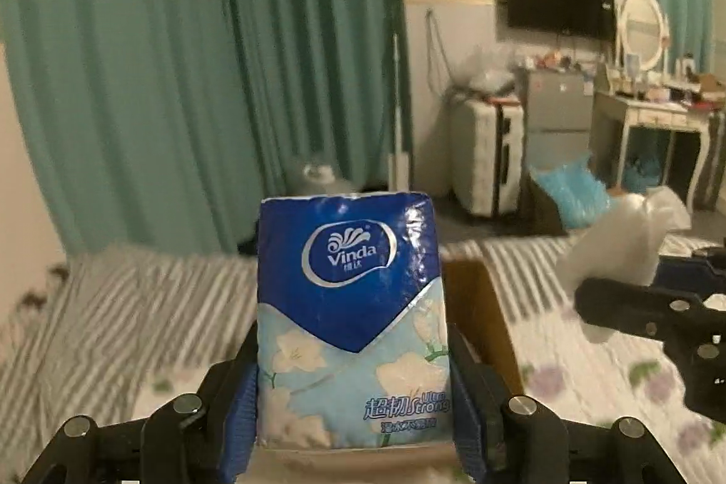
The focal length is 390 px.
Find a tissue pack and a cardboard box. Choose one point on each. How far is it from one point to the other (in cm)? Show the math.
Tissue pack: at (349, 320), depth ~ 9.0 cm
Cardboard box: at (474, 313), depth ~ 39.5 cm
Gap in the image plane ~ 14.9 cm
Depth gap = 39.5 - 9.0 = 30.5 cm
Distance = sqrt(gap in the image plane**2 + depth gap**2) = sqrt(14.9**2 + 30.5**2) = 33.9 cm
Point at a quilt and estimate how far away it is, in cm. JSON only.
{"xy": [612, 384], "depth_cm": 31.9}
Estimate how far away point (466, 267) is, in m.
0.389
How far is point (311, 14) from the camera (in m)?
1.792
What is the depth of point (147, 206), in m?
1.065
